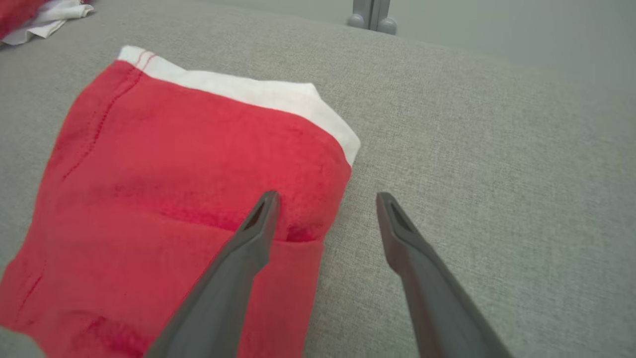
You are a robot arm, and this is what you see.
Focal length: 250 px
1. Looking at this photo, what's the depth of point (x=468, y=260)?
around 14.2 cm
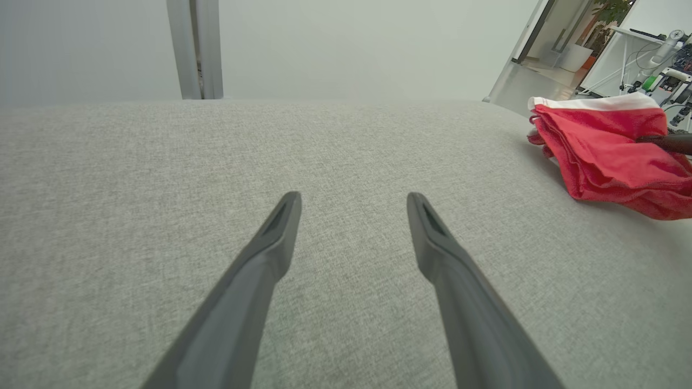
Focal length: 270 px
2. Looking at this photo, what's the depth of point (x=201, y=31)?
around 45.5 cm
